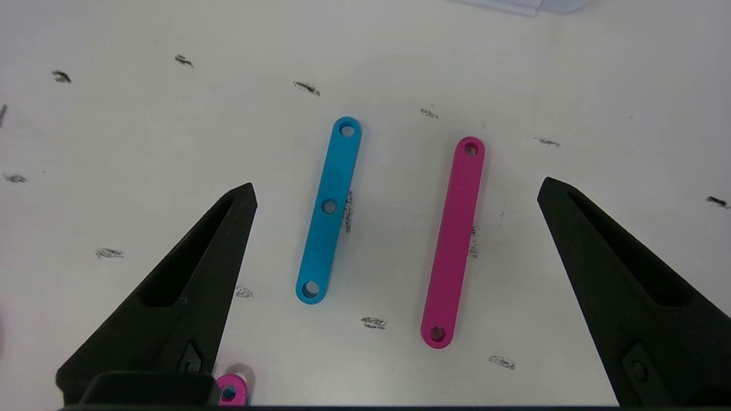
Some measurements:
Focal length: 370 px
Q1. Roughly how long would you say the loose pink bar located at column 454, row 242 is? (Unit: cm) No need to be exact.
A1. About 13 centimeters

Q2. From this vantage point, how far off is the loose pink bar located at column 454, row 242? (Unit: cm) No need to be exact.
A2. About 22 centimeters

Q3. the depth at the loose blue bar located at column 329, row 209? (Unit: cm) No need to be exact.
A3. About 23 centimeters

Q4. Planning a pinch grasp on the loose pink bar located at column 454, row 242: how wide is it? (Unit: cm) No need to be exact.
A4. About 2 centimeters

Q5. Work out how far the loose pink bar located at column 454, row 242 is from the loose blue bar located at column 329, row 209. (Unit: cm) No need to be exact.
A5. About 8 centimeters

